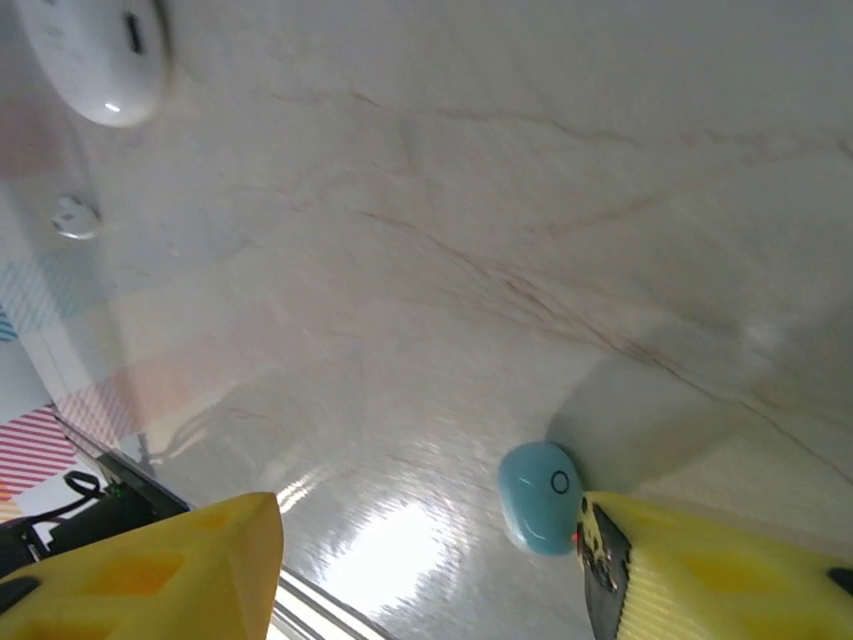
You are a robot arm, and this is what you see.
Fingertips to the light blue earbud: how far?
Answer:
0.02 metres
